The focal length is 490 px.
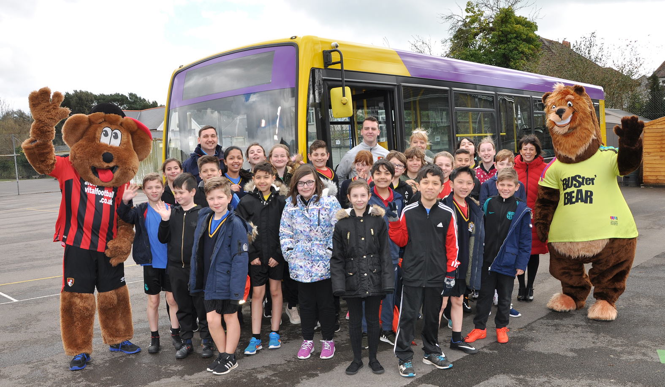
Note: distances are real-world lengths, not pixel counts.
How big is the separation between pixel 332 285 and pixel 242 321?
1703mm

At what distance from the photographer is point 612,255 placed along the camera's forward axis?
481cm

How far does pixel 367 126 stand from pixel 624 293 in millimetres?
3497

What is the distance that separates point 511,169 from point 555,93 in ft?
4.33

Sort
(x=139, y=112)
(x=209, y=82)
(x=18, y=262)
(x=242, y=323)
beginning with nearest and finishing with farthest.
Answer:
(x=242, y=323) → (x=209, y=82) → (x=18, y=262) → (x=139, y=112)

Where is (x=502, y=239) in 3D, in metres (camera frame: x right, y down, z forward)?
(1.53, 0.41, 4.42)

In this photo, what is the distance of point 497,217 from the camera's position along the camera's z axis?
448 cm

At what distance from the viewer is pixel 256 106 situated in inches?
225

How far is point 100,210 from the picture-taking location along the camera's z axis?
427cm

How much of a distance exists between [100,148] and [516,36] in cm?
3099

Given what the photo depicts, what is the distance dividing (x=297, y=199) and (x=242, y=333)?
163 centimetres

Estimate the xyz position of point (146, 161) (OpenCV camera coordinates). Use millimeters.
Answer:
(-9120, -1555, 24109)

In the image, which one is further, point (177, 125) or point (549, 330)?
point (177, 125)

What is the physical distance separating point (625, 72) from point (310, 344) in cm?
2564

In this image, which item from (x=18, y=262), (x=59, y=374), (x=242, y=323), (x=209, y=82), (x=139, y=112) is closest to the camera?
(x=59, y=374)

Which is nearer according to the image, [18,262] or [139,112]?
[18,262]

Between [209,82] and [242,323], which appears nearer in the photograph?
[242,323]

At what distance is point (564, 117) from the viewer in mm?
4961

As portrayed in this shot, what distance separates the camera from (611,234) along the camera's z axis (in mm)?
4785

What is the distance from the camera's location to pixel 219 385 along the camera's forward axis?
3654mm

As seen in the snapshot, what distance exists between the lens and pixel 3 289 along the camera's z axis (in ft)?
23.3

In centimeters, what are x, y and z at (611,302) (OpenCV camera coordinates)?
(276, 108, 486)

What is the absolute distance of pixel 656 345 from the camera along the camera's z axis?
4.07 meters
